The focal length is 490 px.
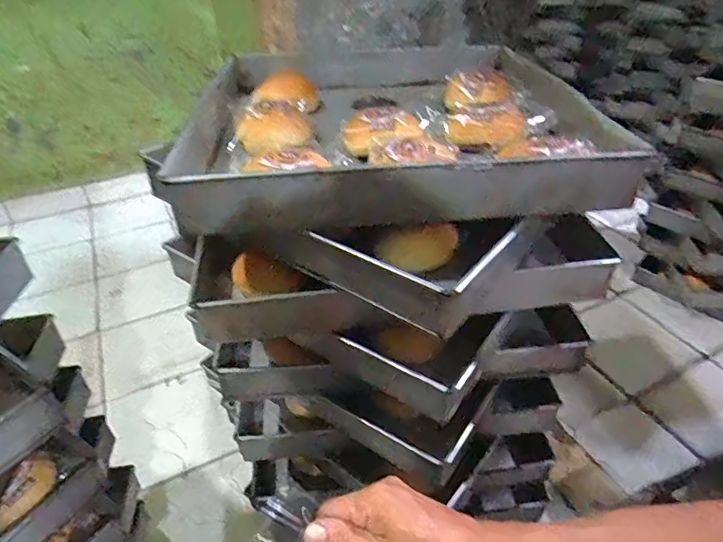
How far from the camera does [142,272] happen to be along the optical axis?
5.808 ft

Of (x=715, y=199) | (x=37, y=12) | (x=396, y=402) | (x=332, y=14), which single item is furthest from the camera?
(x=332, y=14)

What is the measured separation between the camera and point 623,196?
47.9 centimetres

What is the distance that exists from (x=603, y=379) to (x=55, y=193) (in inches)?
84.62

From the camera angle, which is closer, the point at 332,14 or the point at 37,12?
the point at 37,12

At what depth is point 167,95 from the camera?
202.4cm

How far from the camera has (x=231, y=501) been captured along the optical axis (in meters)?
1.072

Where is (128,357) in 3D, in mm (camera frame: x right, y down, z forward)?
(-729, 271, 1525)

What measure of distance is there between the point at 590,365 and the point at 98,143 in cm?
199.1

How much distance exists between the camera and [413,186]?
17.74 inches

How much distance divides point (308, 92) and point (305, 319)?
0.382 metres

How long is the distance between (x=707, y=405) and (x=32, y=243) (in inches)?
95.63

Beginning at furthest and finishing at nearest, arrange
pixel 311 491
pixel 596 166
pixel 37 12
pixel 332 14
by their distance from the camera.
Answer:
pixel 332 14, pixel 37 12, pixel 311 491, pixel 596 166

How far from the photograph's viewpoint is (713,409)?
121.9 cm

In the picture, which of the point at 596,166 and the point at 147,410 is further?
the point at 147,410

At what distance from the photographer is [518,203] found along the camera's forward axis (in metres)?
0.506

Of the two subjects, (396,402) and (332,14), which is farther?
(332,14)

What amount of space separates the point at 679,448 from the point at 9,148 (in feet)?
7.838

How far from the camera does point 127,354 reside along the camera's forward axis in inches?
60.29

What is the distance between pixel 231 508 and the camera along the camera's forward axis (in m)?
1.066

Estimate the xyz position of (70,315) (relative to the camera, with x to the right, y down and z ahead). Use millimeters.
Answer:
(-921, 142, 1548)

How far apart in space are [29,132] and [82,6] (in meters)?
0.520

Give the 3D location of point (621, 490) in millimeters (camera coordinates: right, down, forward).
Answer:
(567, 479, 1067)
